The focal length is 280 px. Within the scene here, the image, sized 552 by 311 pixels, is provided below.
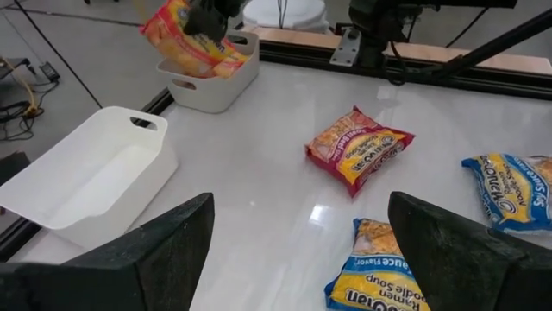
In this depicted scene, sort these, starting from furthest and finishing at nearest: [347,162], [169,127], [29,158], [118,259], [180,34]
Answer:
[29,158], [169,127], [180,34], [347,162], [118,259]

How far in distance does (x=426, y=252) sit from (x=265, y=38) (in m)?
0.717

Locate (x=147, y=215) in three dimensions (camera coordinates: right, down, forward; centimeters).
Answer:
(-18.5, 8.1, 39.5)

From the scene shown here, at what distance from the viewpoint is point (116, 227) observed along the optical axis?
0.356m

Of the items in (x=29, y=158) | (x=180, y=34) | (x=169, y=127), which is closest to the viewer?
(x=180, y=34)

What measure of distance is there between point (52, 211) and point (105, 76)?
234.1 cm

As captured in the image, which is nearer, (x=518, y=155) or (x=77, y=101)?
(x=518, y=155)

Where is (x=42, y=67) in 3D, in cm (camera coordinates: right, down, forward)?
(-203.0, -77.8, 238.1)

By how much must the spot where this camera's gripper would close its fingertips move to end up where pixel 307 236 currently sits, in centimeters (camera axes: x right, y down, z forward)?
(2.7, 8.1, 24.8)

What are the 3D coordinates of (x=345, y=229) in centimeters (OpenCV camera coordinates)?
(8.7, 9.2, 36.0)

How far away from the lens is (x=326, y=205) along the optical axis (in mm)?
387

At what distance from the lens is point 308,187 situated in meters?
0.410

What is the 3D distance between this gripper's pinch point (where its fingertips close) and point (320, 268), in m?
0.249

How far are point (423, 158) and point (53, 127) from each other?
231.4 centimetres

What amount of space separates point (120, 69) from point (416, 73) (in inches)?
98.83

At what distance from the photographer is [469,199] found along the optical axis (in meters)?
0.375

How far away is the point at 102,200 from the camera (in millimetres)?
412

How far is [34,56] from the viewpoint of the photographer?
8.614 feet

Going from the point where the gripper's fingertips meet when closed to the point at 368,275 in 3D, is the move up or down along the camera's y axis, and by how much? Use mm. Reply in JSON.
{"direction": "down", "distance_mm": 103}

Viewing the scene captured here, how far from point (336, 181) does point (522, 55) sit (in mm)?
548

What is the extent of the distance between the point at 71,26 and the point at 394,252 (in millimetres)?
3997

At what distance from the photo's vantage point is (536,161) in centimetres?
36.8

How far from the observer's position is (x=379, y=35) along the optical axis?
53.6cm

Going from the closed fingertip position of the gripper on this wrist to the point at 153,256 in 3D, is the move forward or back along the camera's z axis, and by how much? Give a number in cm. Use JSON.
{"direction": "back", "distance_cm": 4.7}

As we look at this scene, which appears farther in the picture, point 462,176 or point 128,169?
point 128,169

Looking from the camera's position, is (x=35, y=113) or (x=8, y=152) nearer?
(x=8, y=152)

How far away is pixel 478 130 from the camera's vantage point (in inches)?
18.12
